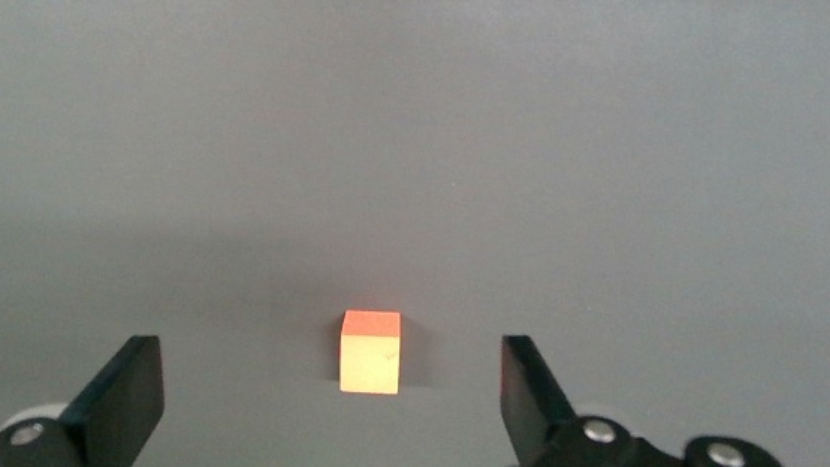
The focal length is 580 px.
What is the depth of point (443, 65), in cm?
59.8
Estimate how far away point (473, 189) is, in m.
0.613
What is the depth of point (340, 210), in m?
0.626
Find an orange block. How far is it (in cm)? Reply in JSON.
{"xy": [370, 333], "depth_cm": 59.0}
